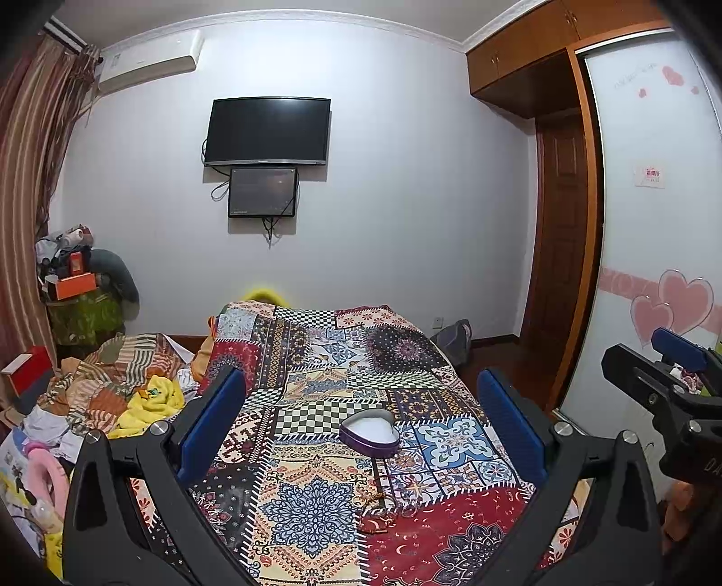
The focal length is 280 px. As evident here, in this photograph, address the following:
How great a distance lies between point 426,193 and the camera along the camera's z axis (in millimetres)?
1732

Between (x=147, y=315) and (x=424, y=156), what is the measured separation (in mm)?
2147

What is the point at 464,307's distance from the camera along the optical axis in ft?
6.698

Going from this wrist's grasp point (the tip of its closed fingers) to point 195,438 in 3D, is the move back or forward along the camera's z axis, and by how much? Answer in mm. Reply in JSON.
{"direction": "back", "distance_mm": 66}

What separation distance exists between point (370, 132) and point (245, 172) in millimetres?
807

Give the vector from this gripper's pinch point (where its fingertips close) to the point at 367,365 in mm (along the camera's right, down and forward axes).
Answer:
(16, 198, 704)

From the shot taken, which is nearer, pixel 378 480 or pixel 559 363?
pixel 378 480

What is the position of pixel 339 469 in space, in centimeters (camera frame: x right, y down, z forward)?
(-3.3, 26.3, 34.4)

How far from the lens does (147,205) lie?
1.284 metres

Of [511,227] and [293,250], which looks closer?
[293,250]

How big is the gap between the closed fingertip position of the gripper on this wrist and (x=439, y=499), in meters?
0.297

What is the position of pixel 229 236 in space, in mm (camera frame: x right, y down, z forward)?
(-785, -321, 1496)

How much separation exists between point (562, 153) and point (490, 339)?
1.686m

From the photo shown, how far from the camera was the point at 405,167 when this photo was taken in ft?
5.431

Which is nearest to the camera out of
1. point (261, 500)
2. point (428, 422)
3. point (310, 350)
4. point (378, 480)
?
point (261, 500)

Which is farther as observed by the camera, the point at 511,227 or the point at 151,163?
the point at 511,227

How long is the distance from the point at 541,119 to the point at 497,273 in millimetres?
1434

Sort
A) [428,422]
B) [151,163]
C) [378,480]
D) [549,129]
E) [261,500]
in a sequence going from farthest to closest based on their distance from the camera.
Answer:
1. [549,129]
2. [151,163]
3. [428,422]
4. [378,480]
5. [261,500]

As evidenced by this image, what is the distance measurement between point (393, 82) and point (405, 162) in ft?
1.984

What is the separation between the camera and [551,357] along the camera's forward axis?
173.5 cm

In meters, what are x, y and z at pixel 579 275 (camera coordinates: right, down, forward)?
(1.534, -0.107, 1.514)

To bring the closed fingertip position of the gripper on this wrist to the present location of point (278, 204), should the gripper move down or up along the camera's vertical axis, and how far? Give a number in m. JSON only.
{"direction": "up", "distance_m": 0.516}

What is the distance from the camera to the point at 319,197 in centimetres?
157.7

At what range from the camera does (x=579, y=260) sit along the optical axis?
151.0 cm

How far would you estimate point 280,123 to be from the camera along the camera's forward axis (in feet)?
4.396

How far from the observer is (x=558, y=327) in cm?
170.7

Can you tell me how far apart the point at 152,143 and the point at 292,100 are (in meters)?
0.943
